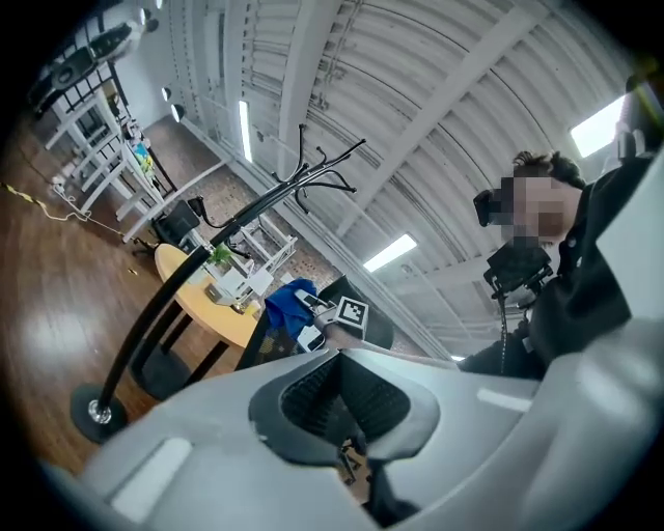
(1) How far do you reckon the spot at (x=260, y=133) is from the spot at (x=366, y=134)? I need it in m. Answer in JSON.
Solution: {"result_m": 1.93}
(2) Quick one: the spot at (x=366, y=134) or the spot at (x=414, y=136), which is farther out from the camera? Answer in JSON.
Solution: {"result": "spot at (x=366, y=134)"}
(3) How far off is the spot at (x=259, y=131) from whoever took this picture? I need it in m. Answer in JSON.
Solution: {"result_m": 2.12}
(4) Is the spot at (x=329, y=232) nearer the camera than the spot at (x=279, y=332) is? Answer in JSON.
Solution: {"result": false}
(5) Along the viewing direction, how far away is the spot at (x=260, y=133)? I need it in m. Answer in JSON.
Solution: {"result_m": 2.10}
(6) Compute the depth of the spot at (x=418, y=165) in camera coordinates. I need it in m. Answer in JSON.
Solution: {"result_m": 1.50}
(7) how far between the spot at (x=259, y=131) and the spot at (x=279, y=332)
I need it in m. Answer in JSON.
Solution: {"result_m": 3.41}
